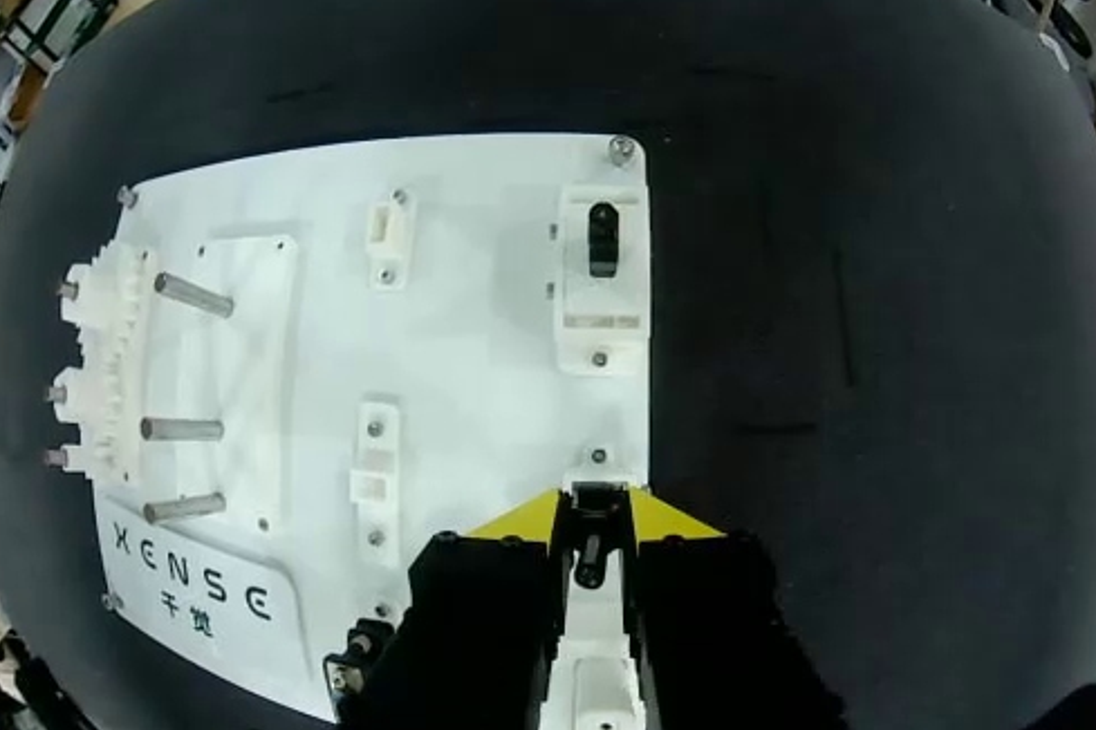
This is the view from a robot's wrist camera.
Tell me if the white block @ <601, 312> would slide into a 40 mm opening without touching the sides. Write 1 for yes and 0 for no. 1
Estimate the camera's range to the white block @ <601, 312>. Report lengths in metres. about 0.141 m
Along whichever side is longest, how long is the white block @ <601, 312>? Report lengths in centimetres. about 6.3 cm
